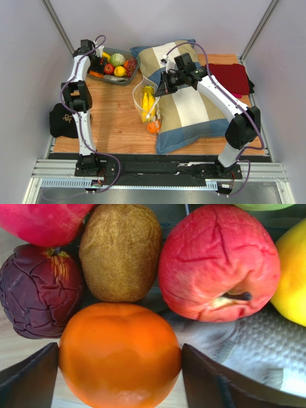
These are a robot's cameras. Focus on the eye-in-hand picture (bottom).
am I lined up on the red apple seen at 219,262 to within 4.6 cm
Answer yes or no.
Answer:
No
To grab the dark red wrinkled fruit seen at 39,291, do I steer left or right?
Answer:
left
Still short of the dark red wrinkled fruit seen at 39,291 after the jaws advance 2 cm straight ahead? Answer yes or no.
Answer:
Yes
